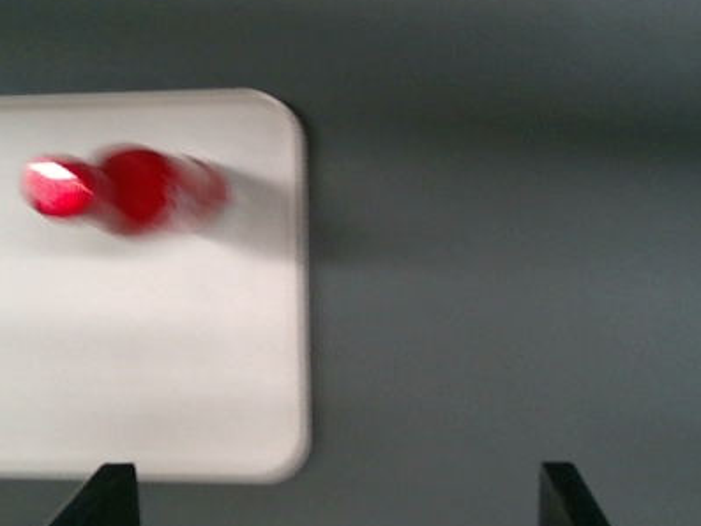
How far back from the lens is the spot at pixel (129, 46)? ~47.0cm.
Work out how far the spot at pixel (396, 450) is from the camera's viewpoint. ~47.7cm.
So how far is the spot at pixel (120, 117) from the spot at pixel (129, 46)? ~4.9cm.
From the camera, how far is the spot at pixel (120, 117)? ~47.4cm.
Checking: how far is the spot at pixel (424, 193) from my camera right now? ~46.2cm.
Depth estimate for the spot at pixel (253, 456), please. ~48.5cm.
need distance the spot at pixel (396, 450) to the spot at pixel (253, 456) ~10.1cm.
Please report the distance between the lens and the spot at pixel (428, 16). ~45.3cm.
